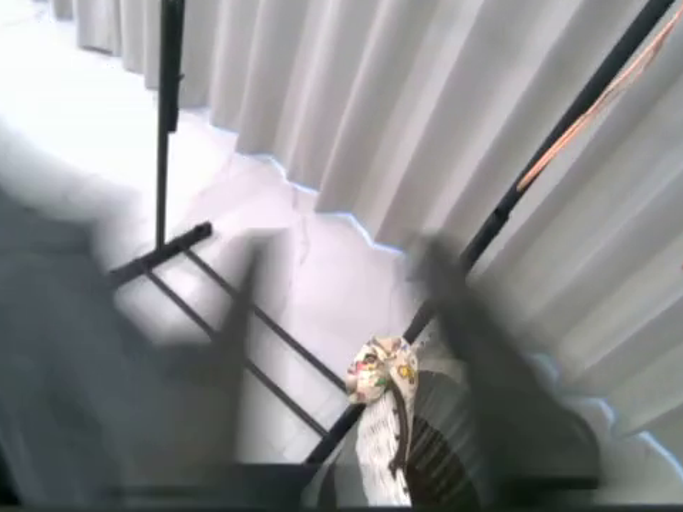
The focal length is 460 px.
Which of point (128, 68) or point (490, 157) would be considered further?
point (128, 68)

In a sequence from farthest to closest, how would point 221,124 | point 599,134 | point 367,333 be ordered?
1. point 221,124
2. point 367,333
3. point 599,134

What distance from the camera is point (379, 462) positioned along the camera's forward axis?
73.9 centimetres

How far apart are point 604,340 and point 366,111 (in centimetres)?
97.5

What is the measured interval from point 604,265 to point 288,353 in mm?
880

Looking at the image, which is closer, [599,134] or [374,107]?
[599,134]

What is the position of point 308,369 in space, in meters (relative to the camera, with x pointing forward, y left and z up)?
(1.262, 0.096, -0.310)

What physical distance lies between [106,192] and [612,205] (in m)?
1.478

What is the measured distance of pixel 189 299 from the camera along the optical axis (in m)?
1.288

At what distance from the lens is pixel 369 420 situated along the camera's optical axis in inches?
31.34

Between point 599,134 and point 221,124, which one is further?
point 221,124

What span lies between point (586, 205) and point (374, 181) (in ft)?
2.140

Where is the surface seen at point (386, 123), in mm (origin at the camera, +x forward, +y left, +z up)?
(1473, -138, 424)

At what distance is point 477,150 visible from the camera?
131.6cm

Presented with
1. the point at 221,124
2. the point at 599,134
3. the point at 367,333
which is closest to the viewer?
the point at 599,134

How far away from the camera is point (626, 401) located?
1425 mm

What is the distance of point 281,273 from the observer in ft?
4.783

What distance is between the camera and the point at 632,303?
1.275m

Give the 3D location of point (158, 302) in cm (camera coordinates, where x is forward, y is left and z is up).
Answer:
(124.3, 51.1, -12.8)

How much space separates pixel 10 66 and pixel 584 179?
2092 mm

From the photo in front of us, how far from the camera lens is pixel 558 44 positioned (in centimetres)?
108.5

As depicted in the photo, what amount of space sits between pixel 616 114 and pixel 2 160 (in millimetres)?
1757

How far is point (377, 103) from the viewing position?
1436 millimetres
